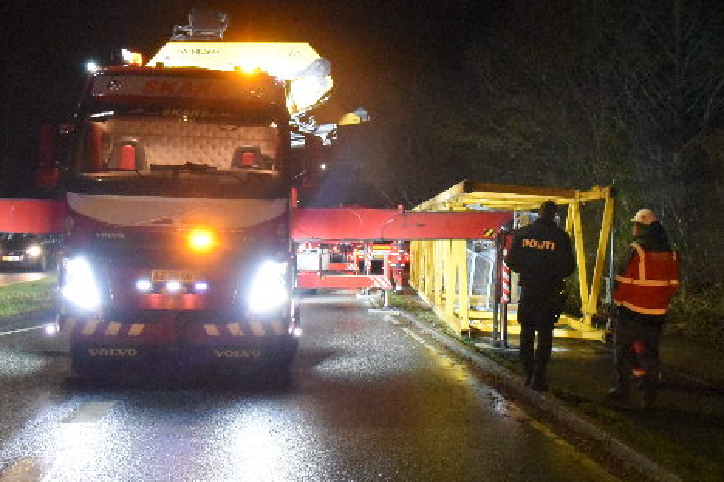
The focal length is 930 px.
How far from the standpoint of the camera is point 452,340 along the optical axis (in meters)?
13.5

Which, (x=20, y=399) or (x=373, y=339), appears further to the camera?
(x=373, y=339)

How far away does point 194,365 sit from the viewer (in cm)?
1190

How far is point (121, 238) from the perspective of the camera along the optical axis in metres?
9.54

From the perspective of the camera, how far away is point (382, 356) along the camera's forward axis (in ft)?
41.1

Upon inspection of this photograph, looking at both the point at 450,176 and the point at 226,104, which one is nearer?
the point at 226,104

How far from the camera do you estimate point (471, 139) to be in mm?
25915

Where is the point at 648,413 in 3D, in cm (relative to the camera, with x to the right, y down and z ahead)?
(256, 154, 822)

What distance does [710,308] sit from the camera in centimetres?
1521

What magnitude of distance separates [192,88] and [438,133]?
21.0 metres

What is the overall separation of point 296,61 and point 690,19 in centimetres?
922

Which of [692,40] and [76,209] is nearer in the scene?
[76,209]

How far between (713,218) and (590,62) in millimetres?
6546

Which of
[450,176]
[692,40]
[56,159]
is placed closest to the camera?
[56,159]

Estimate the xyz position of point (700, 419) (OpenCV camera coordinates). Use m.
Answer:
(2.92, 1.55, 7.92)

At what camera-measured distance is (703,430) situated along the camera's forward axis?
24.5 ft

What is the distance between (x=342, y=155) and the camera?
35644 mm

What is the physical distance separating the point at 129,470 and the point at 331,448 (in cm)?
151

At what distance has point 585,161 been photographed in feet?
72.9

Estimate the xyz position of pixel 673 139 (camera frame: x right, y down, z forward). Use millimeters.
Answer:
(6877, -2236, 20135)

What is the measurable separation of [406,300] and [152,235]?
1251 centimetres

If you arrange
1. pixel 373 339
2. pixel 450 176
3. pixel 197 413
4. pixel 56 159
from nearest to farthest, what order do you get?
1. pixel 197 413
2. pixel 56 159
3. pixel 373 339
4. pixel 450 176

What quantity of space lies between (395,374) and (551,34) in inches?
558
